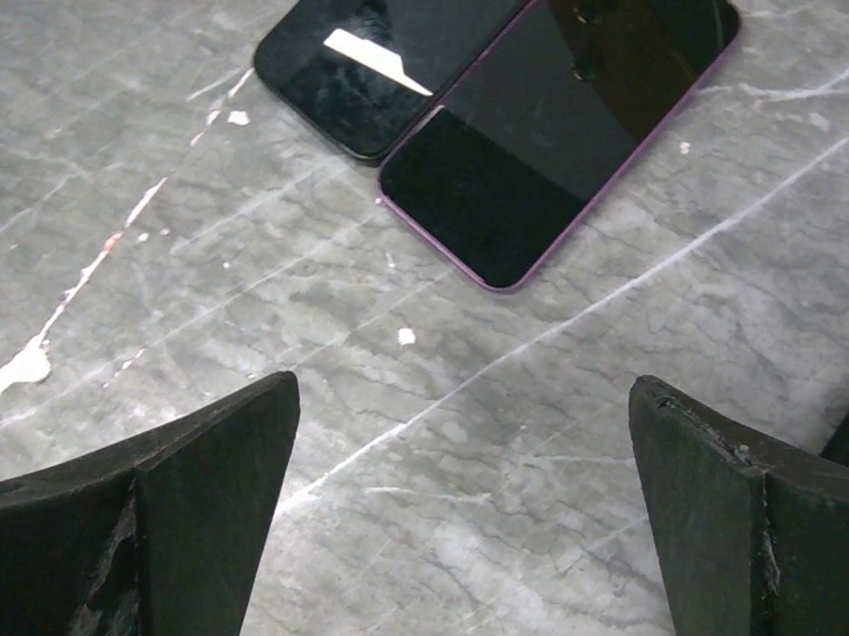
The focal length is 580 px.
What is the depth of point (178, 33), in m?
0.23
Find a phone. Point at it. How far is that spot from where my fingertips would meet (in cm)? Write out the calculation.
Where the fingertips would meet: pixel (463, 387), depth: about 14.9 cm
Phone: pixel (496, 175), depth: about 21.7 cm
Ahead = object depth - fingertip depth = 21.7 - 14.9 = 6.8 cm
Right of the fingertips: about 1.0 cm
Down from the fingertips: about -7.1 cm
Total distance = sqrt(ahead^2 + right^2 + down^2) = sqrt(6.8^2 + 1.0^2 + (-7.1)^2) = 9.9 cm
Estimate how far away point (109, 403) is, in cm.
21.7
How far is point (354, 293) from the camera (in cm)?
22.0
